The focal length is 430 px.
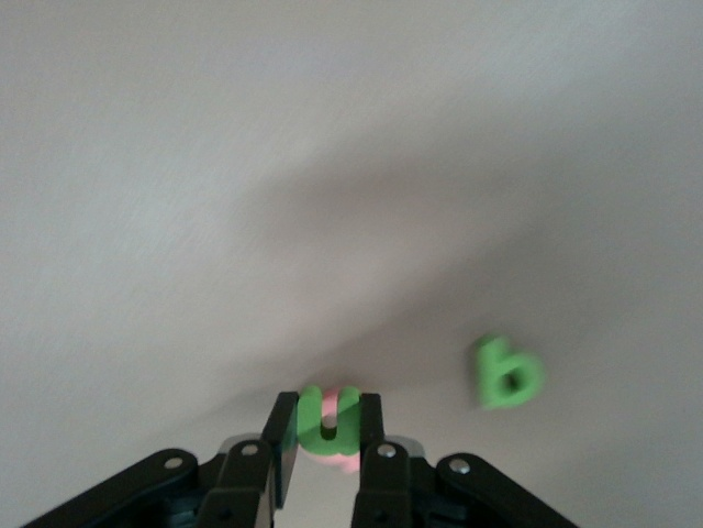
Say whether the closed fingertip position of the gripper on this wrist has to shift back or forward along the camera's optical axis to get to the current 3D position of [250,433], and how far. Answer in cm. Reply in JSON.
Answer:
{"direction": "forward", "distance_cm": 2.7}

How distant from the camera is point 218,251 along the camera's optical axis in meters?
0.176

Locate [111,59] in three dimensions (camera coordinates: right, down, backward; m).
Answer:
(-0.093, -0.080, -0.162)

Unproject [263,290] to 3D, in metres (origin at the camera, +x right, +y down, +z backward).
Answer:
(-0.039, 0.009, -0.180)

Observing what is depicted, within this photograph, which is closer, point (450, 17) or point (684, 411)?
point (450, 17)

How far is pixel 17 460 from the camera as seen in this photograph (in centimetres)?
18.9

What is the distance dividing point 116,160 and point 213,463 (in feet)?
0.402

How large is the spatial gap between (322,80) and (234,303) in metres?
0.097

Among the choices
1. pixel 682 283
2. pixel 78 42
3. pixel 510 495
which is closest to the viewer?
pixel 510 495

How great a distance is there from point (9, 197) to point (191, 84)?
8.7 cm

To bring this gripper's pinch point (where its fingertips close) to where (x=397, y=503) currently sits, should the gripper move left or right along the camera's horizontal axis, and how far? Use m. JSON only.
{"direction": "right", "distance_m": 0.019}

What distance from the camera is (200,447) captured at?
0.192 meters

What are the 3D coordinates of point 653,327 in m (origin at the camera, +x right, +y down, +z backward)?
(0.134, 0.026, -0.190)

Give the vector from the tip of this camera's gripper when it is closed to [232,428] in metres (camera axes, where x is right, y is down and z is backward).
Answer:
(-0.045, 0.010, -0.027)

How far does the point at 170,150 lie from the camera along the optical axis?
0.168 m

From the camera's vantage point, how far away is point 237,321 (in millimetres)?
182

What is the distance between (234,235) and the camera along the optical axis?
0.175 metres

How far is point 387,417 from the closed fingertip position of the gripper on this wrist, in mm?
37

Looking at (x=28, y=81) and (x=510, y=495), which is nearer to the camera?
(x=510, y=495)

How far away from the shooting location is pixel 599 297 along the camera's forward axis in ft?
0.611

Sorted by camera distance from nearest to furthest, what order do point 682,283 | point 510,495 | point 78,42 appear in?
point 510,495 → point 78,42 → point 682,283

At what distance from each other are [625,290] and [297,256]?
0.474ft

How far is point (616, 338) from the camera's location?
7.47 inches

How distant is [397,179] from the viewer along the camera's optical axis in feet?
0.570

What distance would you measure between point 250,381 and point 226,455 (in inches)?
2.86

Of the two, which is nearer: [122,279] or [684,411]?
[122,279]

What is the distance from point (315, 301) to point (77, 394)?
0.113 metres
